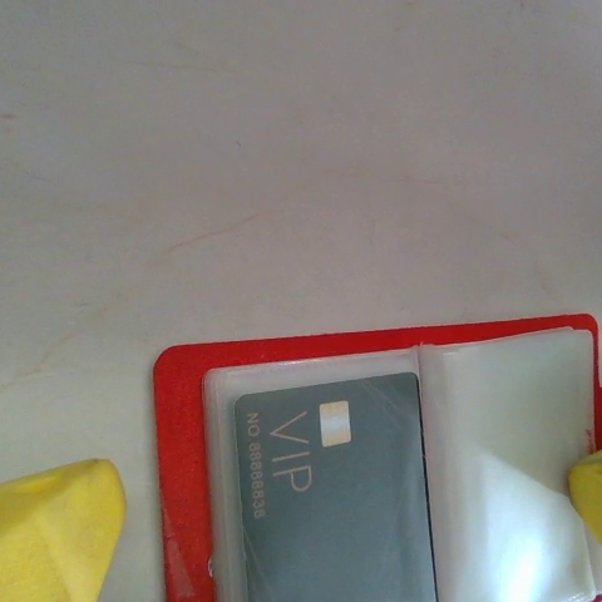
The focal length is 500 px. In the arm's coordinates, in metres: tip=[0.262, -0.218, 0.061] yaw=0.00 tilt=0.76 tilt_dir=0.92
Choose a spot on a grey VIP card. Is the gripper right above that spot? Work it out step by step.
Grey VIP card: pixel (331, 469)
Spot straight below the gripper: (291, 453)
Error right in the image ≈ 0.011 m
Error up in the image ≈ -0.006 m
Image right, in the arm's axes = (cos(yaw), sin(yaw)) = (cos(0.00), sin(0.00)) = (1.000, 0.000)
Image up, in the arm's axes = (-sin(yaw), cos(yaw)) = (0.000, 1.000)
Move = error right × image right + error up × image up = 0.011 × (1.000, 0.000) + (-0.006) × (0.000, 1.000) = (0.011, -0.006) m
Target = tip + move = (0.262, -0.218) + (0.011, -0.006) = (0.273, -0.224) m
Distance to move = √(0.011² + (-0.006)²) = 0.013 m
Lined up (within 0.02 m)? 0.013 < 0.02, so yes
